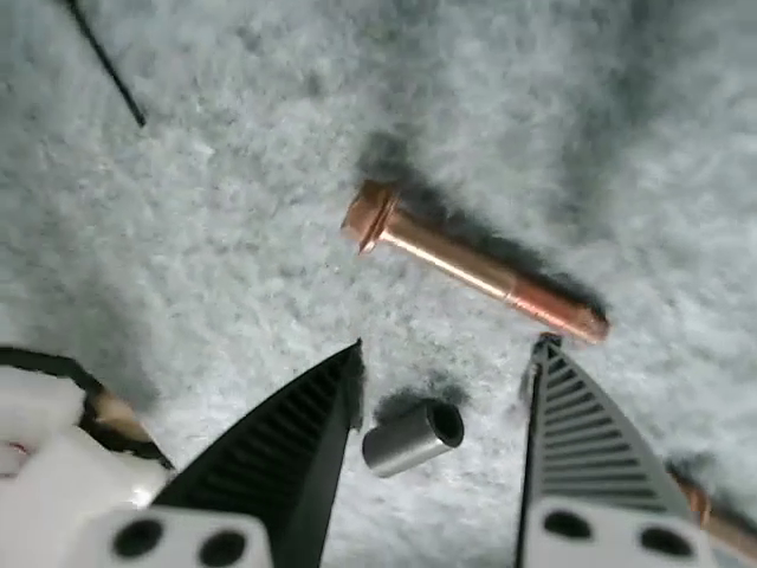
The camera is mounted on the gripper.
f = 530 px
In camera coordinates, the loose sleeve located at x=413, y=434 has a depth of 7 in.
